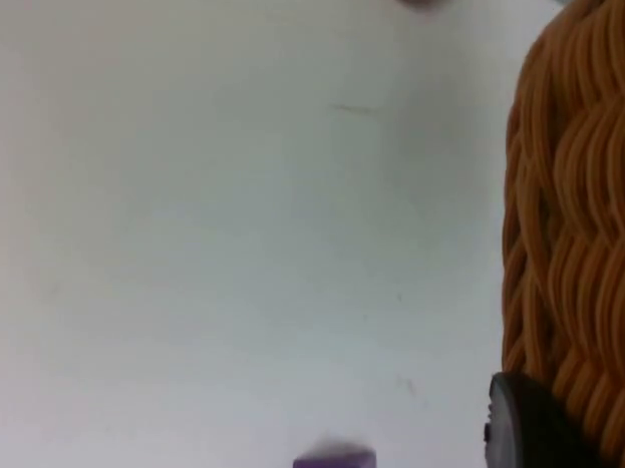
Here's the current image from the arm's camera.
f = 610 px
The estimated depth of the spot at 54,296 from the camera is 314 mm.
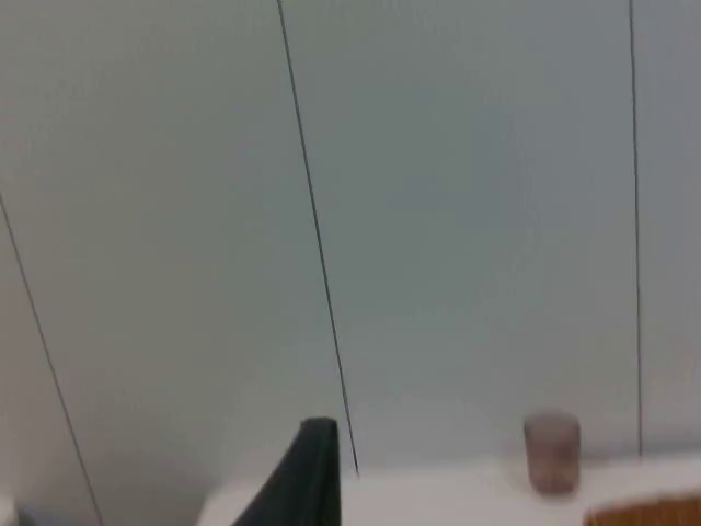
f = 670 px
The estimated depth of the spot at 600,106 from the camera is 808 mm.
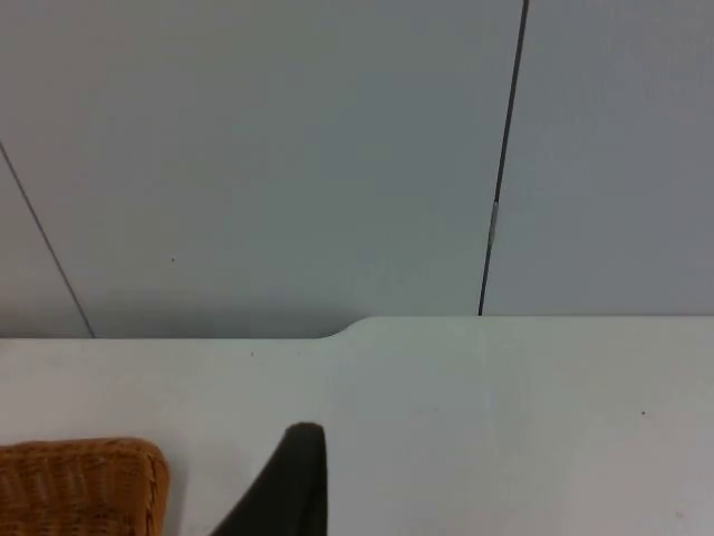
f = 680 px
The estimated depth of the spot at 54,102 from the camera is 519 mm.
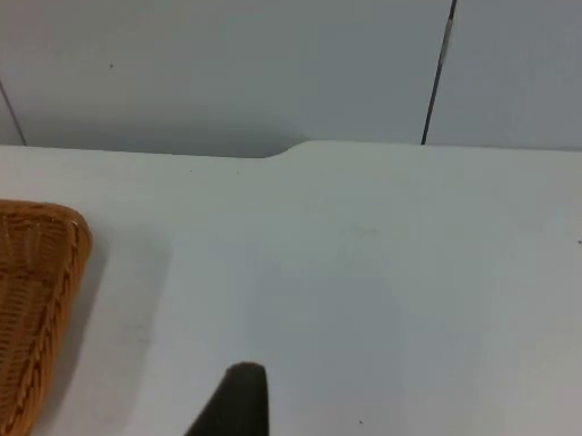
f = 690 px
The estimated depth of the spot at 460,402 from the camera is 505 mm.
